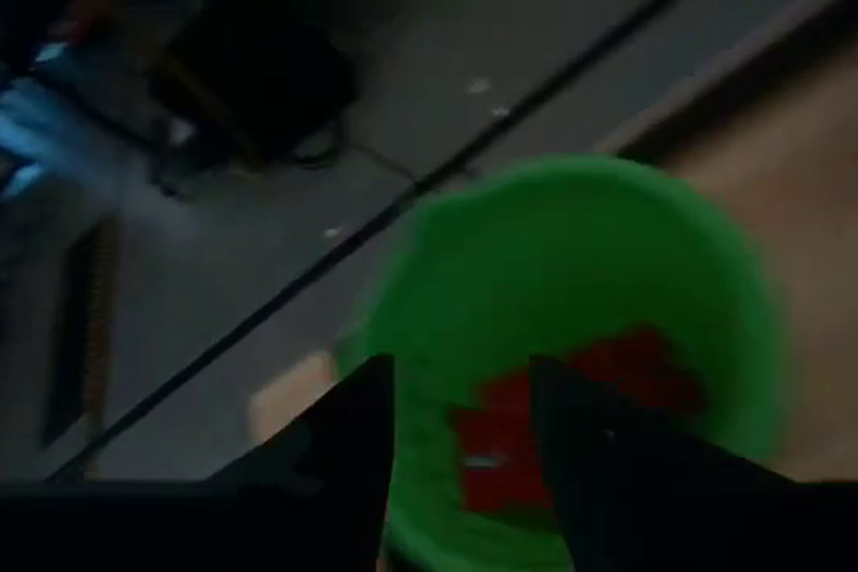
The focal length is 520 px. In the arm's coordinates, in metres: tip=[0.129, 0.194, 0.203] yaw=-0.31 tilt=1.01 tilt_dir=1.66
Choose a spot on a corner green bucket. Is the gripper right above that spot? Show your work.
Corner green bucket: pixel (561, 255)
Where the gripper would land: (654, 509)
Gap right in the picture ≈ -0.004 m
Gap up in the picture ≈ 0.103 m
Picture right, in the arm's axes = (cos(yaw), sin(yaw)) = (cos(-0.31), sin(-0.31)) = (0.952, -0.305)
Picture up, in the arm's axes = (-sin(yaw), cos(yaw)) = (0.305, 0.952)
Move = gap right · picture right + gap up · picture up = -0.004 · (0.952, -0.305) + 0.103 · (0.305, 0.952) = (0.028, 0.099) m
Goal = tip + move = (0.129, 0.194) + (0.028, 0.099) = (0.157, 0.293) m
Distance to move = √(0.028² + 0.099²) = 0.103 m
Lined up (within 0.02 m)? 0.103 ≥ 0.02, so no
